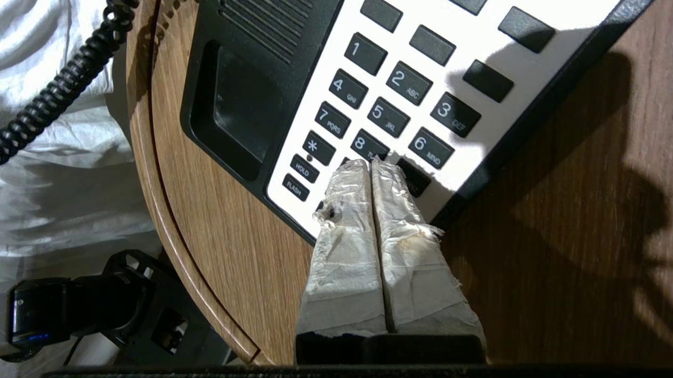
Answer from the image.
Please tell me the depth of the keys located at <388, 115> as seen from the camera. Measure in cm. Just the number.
13.0
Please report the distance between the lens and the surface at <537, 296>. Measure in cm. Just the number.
16.2
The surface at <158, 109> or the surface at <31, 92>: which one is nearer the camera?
surface at <158, 109>
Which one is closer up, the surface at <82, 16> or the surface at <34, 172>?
surface at <82, 16>
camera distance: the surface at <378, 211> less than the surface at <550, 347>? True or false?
true
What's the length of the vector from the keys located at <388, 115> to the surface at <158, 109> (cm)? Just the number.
19.1
